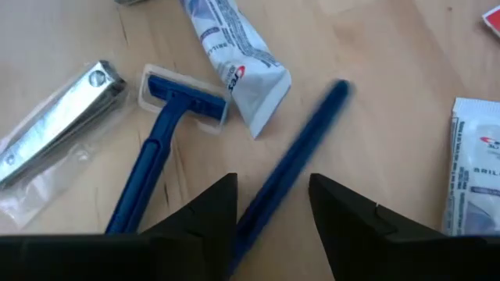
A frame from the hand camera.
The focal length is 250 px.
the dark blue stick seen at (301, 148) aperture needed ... 0.4 in
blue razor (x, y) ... (160, 144)
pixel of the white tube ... (233, 54)
